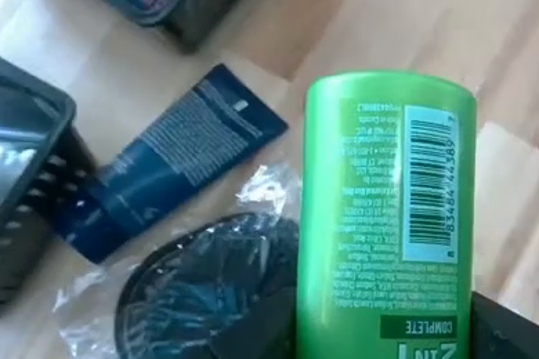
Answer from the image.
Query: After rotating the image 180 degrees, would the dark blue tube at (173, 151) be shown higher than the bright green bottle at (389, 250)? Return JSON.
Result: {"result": "no"}
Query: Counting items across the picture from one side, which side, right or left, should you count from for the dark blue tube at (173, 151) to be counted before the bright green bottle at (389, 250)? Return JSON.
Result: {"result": "left"}
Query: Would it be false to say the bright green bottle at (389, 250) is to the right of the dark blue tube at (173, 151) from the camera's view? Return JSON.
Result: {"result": "no"}
